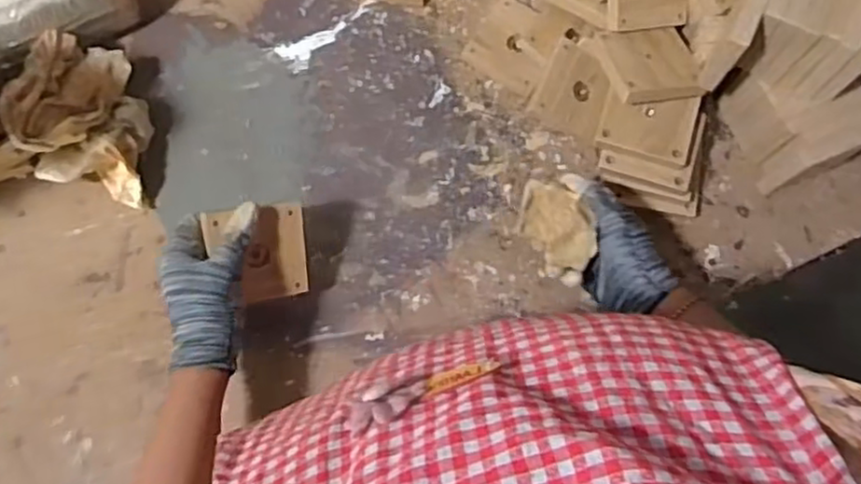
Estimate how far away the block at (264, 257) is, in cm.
59.2
